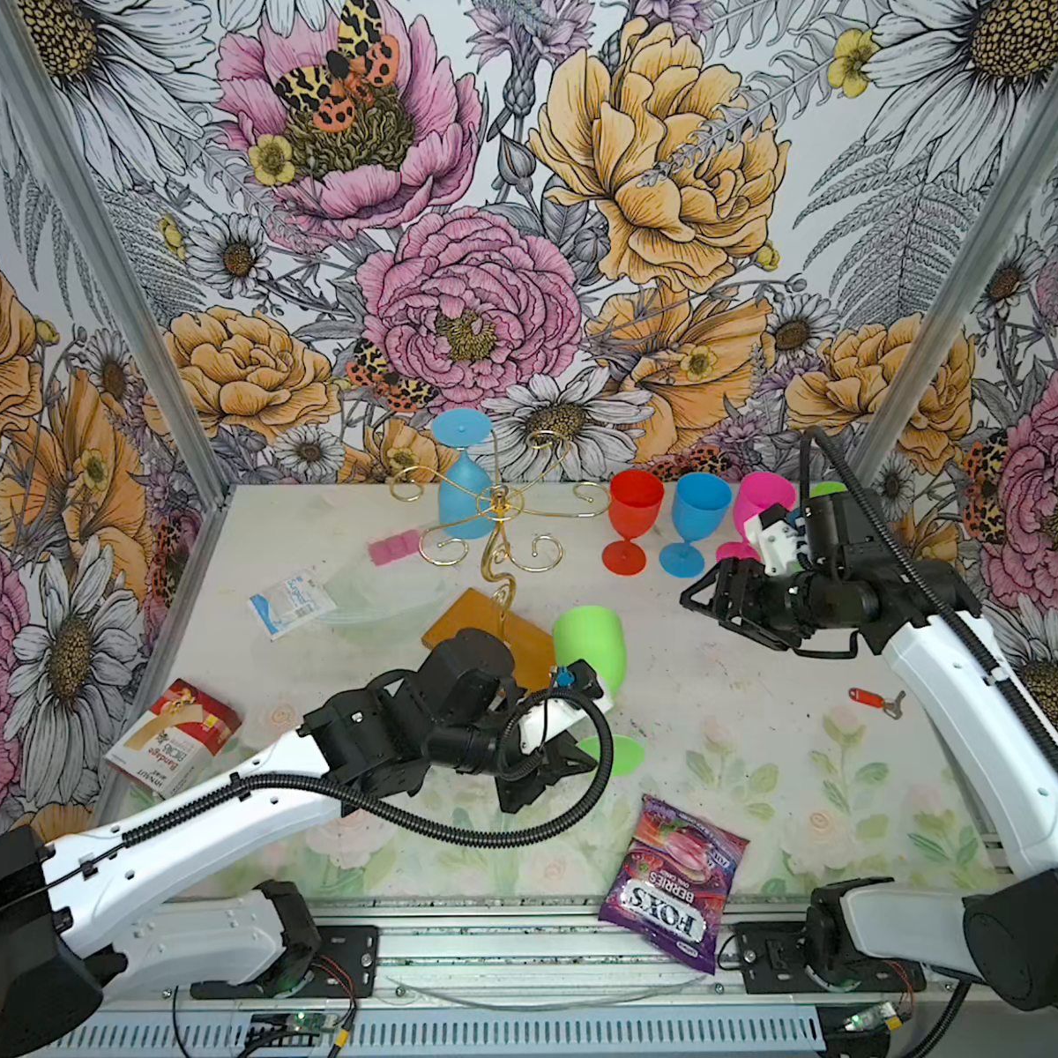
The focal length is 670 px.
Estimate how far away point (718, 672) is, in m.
1.00
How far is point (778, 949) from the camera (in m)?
0.76
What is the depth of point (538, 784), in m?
0.59
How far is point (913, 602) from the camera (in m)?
0.52
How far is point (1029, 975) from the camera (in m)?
0.42
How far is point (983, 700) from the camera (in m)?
0.47
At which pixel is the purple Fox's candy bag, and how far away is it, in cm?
(670, 888), 78.6 cm
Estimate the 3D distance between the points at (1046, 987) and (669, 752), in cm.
52.6
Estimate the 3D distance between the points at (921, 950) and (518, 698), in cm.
39.6
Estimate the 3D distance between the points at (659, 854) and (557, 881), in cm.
12.7
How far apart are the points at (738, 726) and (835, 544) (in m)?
0.42
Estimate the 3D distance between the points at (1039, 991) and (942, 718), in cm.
17.1
